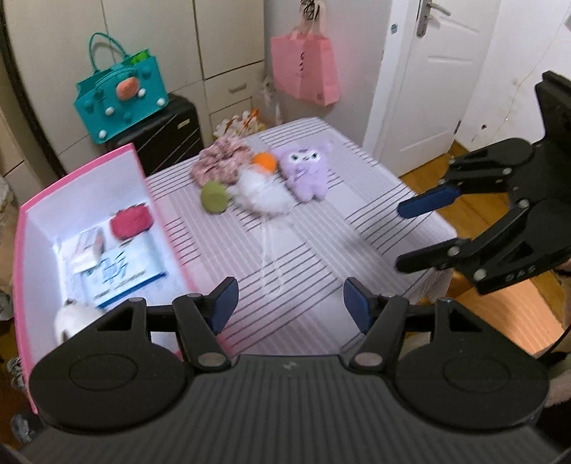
Prompt: From the camera, how far is the surface at <198, 273>? Answer in m.
Response: The camera is 0.317 meters from the surface at <198, 273>.

Prompt: i need the depth for the surface at <159, 106>
Answer in m.
Response: The depth is 0.775 meters.

Prompt: Q: distance between the surface at <458, 242> and the surface at <429, 237>? Answer in m.
Response: roughly 0.239 meters

Prompt: What is the true 3D distance from the surface at <368, 135> to the surface at <219, 61>? Answer in m.
Response: About 0.717 meters.

